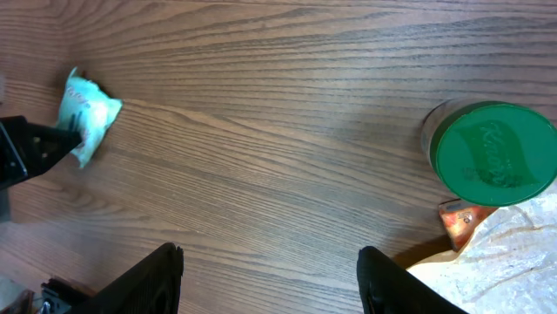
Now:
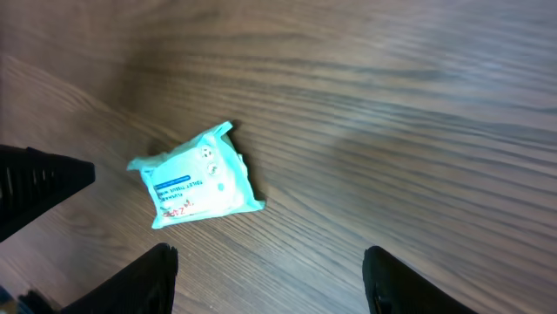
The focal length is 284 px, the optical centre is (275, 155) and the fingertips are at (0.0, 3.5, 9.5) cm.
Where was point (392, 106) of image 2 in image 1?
[280, 39]
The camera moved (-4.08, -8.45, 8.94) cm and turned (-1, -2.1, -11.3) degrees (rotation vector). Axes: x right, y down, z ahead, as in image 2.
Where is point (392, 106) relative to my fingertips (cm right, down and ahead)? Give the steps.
Same point in image 1: (280, 39)
Lens distortion: small
Without the rotation = (280, 39) rotated by (1, 2.1, 11.3) degrees = (314, 37)
Disparity in x = 314 − 392 = -78 px
Pixels from centre = 314 − 275 = 39 px
Depth = (focal length × move right − pixels from centre × move ahead) ÷ disparity = (284 × (-4.08) − 39 × 8.94) ÷ (-78) = (-1158.72 − 348.66) ÷ (-78) = -1507.38 ÷ (-78) = 19.3 cm
Right of the camera = (x − centre x) × depth ÷ focal length = (392 − 275) × 19.3 ÷ 284 = 8.0 cm
Down from the camera = (y − centre y) × depth ÷ focal length = (106 − 155) × 19.3 ÷ 284 = -3.3 cm
Offset = (right, down, depth) − fingertips = (8.0, -3.3, 19.3) − (0.0, 3.5, 9.5) = (8.0, -6.8, 9.8) cm
Between the fingers? no
